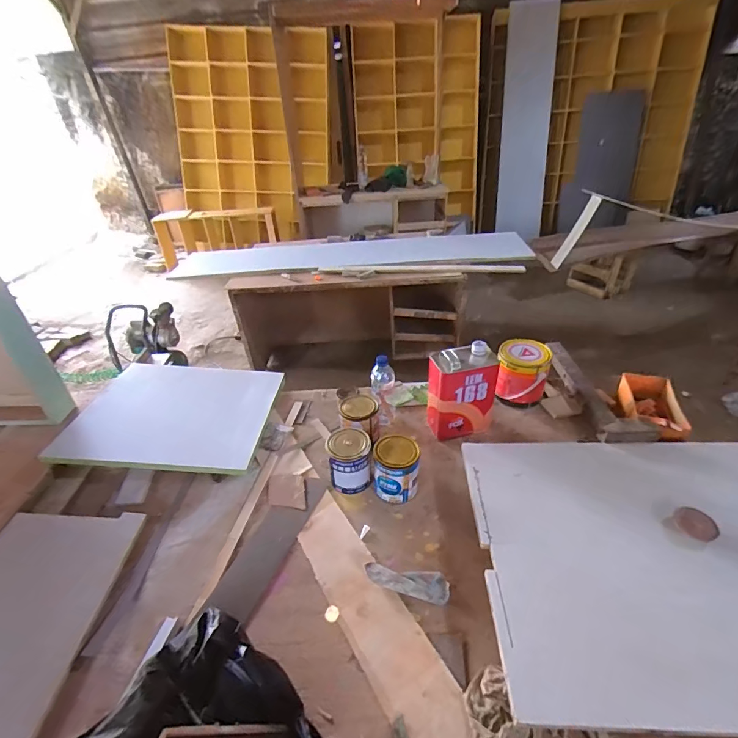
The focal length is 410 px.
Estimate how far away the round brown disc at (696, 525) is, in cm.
82.1
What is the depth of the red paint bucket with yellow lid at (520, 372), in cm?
125.0
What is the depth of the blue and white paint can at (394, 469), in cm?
98.1
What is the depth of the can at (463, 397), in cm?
113.0
